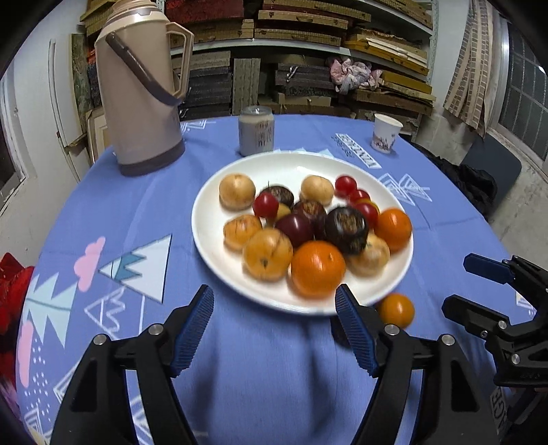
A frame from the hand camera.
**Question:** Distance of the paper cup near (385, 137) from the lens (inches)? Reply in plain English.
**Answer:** Its depth is about 16.1 inches.

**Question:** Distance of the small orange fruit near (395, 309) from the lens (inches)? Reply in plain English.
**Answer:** Its depth is about 6.0 inches.

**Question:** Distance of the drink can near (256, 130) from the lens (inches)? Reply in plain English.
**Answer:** Its depth is about 12.8 inches.

